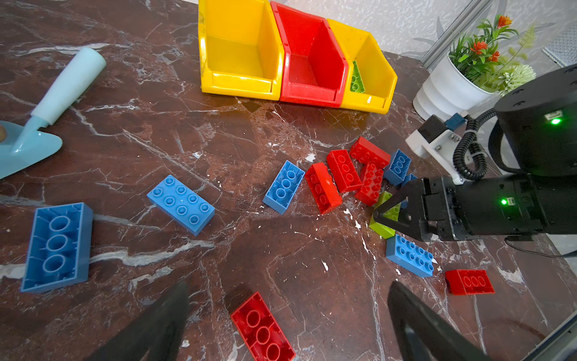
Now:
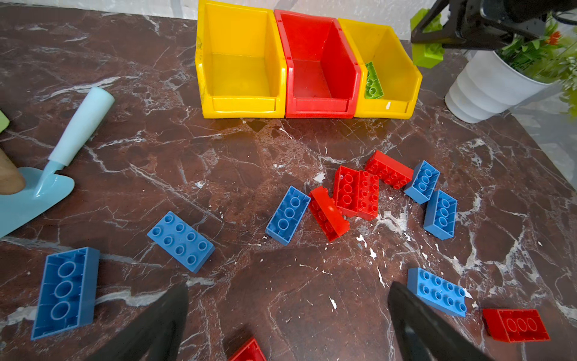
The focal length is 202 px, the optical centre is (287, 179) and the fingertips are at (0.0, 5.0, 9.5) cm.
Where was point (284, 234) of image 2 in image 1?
[282, 202]
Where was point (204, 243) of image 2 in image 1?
[207, 205]
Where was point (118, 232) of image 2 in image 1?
[112, 195]
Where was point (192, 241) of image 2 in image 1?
[194, 203]
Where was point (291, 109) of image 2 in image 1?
[285, 93]
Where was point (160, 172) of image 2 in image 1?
[155, 140]
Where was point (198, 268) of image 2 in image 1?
[199, 229]
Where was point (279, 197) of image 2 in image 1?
[274, 172]
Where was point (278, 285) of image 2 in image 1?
[275, 249]
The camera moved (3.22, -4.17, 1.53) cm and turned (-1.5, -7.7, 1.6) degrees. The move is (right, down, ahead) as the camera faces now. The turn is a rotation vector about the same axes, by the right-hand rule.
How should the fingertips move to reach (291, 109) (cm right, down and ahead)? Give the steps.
Same point in image 1: (285, 93)
Lens distortion: small
Without the rotation = (285, 93) rotated by (1.5, 7.7, -1.6) degrees = (310, 86)
Shift in y = 86 - 109 = -23 px
Pixels from centre = 86 - 179 = -93 px
Depth = (focal length · move down - pixels from centre · move ahead) / shift = (202 · (-4.17) - (-93) · 1.53) / (-23) = (-842.34 - (-142.29)) / (-23) = -700.05 / (-23) = 30.4 cm
Right of the camera ≈ 0.6 cm
Down from the camera ≈ -9.8 cm
Offset = (right, down, depth) - fingertips = (0.6, -9.8, 30.4) - (0.0, 5.0, 9.5) = (0.6, -14.8, 20.9) cm
Would the fingertips close on that exact spot? no
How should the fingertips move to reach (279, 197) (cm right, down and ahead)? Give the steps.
Same point in image 1: (274, 172)
Lens distortion: small
Without the rotation = (274, 172) rotated by (1.5, 7.7, -1.6) degrees = (301, 167)
Shift in y = 167 - 197 = -30 px
Pixels from centre = 167 - 179 = -12 px
Depth = (focal length · move down - pixels from centre · move ahead) / shift = (202 · (-4.17) - (-12) · 1.53) / (-30) = (-842.34 - (-18.36)) / (-30) = -823.98 / (-30) = 27.5 cm
Right of the camera = (x - centre x) · depth / focal length = (279 - 287) · 27.5 / 202 = -1.1 cm
Down from the camera = (y - centre y) · depth / focal length = (197 - 179) · 27.5 / 202 = 2.5 cm
Offset = (right, down, depth) - fingertips = (-1.1, 2.5, 27.5) - (0.0, 5.0, 9.5) = (-1.1, -2.5, 18.0) cm
Would the fingertips close on that exact spot? no
